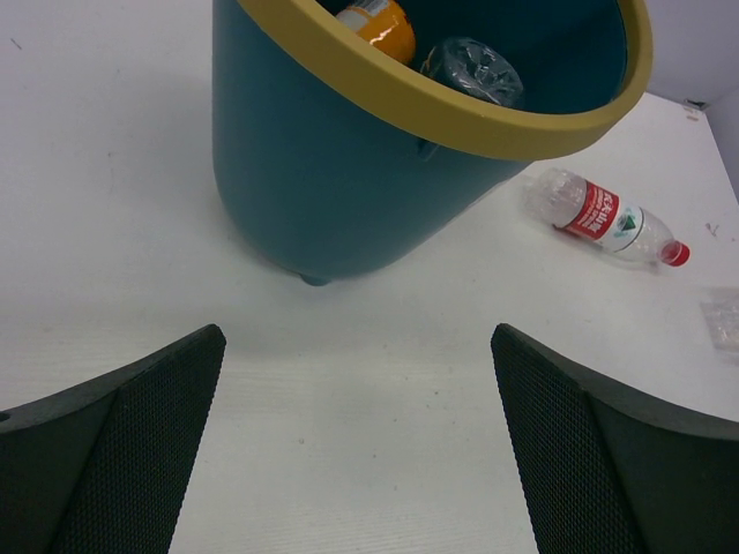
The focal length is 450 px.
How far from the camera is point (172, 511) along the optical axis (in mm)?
115

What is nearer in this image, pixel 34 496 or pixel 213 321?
pixel 34 496

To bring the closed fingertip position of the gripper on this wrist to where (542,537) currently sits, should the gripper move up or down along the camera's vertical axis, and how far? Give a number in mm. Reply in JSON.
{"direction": "down", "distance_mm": 38}

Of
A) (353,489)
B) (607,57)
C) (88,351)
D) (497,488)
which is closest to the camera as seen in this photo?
(607,57)

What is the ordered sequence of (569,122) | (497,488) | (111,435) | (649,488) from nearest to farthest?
(649,488) → (111,435) → (569,122) → (497,488)

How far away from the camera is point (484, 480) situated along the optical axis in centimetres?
41.7

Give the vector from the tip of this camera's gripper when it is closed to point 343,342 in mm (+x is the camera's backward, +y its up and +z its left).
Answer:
(-265, -32, 23)

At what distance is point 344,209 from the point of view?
0.867ft

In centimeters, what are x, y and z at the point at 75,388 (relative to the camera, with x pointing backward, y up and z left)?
(-9.5, -2.3, 6.5)

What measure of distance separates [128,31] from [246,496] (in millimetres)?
453

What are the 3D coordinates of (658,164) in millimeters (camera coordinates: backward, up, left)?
(-708, 185, -448)

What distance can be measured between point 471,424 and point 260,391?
0.664 ft

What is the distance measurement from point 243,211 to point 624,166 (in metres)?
0.591

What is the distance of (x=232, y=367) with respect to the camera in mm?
370

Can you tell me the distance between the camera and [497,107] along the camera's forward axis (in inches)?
6.90

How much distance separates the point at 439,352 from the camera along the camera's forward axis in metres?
0.446

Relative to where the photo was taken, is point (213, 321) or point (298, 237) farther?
point (213, 321)

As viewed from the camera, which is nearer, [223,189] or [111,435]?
[111,435]

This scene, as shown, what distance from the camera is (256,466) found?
0.352 metres

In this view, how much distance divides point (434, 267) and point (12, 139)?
0.395 meters

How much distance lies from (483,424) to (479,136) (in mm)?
330

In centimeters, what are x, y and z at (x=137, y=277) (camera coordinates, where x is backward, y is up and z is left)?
(-36.8, 0.3, 19.7)

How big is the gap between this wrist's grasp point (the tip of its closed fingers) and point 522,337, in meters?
0.054

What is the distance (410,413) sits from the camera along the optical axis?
41.3cm

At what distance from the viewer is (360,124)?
0.633 ft

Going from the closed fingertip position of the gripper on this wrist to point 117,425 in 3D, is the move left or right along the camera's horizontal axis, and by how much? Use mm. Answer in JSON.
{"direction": "left", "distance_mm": 45}

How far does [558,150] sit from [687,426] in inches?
6.13
